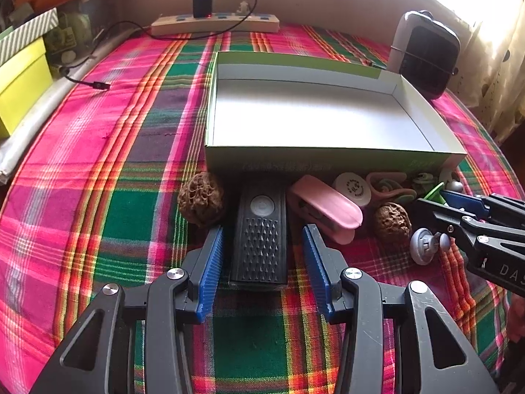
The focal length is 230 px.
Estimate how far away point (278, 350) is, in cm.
8.8
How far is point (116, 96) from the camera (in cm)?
20.3
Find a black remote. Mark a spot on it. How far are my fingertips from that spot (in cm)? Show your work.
Where the fingertips would meet: pixel (262, 231), depth ≈ 13.1 cm
Black remote: pixel (259, 263), depth ≈ 9.8 cm
Ahead = object depth − fingertip depth = 9.8 − 13.1 = -3.3 cm
Right of the fingertips ≈ -0.2 cm
Down from the fingertips ≈ 0.7 cm
Distance = √(ahead² + right² + down²) = √((-3.3)² + (-0.2)² + 0.7²) = 3.4 cm
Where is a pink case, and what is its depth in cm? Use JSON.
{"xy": [311, 199], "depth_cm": 12.3}
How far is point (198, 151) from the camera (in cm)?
16.3
